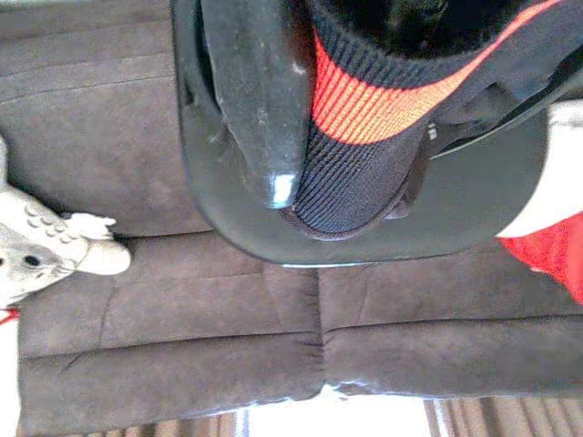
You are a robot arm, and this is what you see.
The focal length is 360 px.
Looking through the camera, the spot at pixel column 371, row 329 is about 0.965 m away.
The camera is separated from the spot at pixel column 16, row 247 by 0.717 m.
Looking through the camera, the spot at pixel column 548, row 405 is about 1.078 m away.
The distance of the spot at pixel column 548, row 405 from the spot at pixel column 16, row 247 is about 1.455 m.
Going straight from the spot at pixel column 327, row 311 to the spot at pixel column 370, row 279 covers 0.144 m.
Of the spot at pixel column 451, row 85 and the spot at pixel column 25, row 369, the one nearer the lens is the spot at pixel column 451, row 85.
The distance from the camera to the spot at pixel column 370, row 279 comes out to 0.956 m.
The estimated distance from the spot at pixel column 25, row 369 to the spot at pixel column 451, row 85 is 1.243 m.
